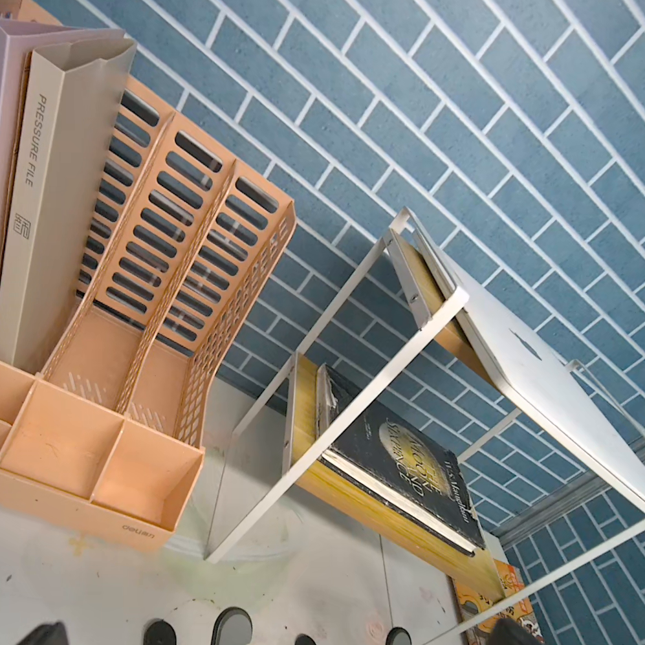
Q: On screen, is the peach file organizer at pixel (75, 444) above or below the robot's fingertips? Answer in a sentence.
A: The peach file organizer at pixel (75, 444) appears above the robot's fingertips in the picture.
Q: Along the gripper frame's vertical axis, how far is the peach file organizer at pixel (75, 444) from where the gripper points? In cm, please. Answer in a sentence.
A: Shift 15.1 cm down.
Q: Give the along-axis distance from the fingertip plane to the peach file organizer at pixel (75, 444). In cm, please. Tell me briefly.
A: The peach file organizer: 28.2 cm.
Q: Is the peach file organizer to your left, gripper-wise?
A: yes
